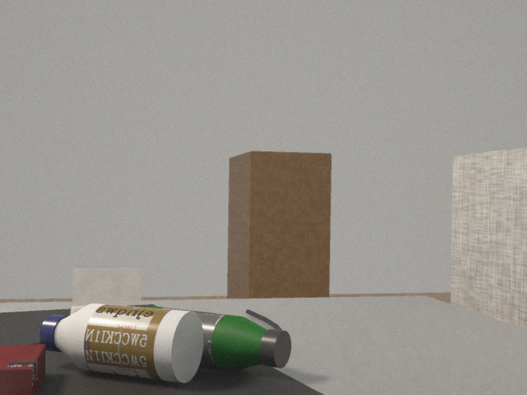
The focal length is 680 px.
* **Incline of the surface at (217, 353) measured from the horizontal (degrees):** 75 degrees
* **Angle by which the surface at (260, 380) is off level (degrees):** 0 degrees
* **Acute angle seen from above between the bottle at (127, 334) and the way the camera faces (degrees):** 69 degrees
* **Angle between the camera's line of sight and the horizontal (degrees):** 0 degrees
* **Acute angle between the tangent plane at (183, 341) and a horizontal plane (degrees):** 90 degrees
